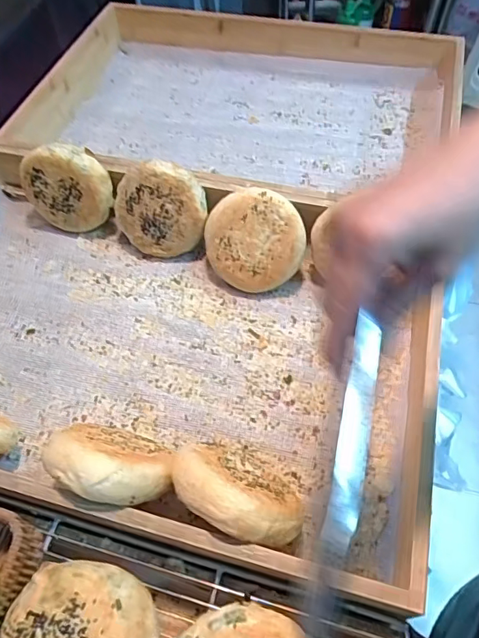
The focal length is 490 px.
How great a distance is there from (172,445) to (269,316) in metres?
0.191

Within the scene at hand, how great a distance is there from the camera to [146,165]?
593 mm

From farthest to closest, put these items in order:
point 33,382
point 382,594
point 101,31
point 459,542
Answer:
point 459,542 > point 101,31 > point 33,382 > point 382,594

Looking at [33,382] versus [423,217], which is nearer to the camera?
[423,217]

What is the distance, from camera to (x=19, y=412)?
0.535 metres

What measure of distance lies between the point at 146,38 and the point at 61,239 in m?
0.546

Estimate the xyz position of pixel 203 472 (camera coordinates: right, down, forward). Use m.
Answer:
(-0.028, 0.121, 0.388)

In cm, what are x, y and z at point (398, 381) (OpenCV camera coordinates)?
(17.3, 6.8, 53.5)

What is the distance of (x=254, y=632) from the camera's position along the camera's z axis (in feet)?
1.122

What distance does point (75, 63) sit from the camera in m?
0.847

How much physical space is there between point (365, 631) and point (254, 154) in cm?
64.1

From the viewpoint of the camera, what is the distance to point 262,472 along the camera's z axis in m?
0.440

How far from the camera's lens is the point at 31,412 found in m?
0.534

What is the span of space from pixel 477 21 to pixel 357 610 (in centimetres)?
256.4

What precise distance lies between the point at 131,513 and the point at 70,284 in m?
0.343

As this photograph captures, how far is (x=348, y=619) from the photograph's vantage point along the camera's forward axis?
0.382 m

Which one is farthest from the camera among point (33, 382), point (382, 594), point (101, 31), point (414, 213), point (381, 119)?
point (101, 31)

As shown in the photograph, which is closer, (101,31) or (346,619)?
(346,619)

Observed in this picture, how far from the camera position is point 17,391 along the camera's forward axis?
21.64 inches

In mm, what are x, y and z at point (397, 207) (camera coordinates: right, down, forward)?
(78, -55, 243)

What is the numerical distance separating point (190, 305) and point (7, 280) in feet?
0.817

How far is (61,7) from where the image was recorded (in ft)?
3.318
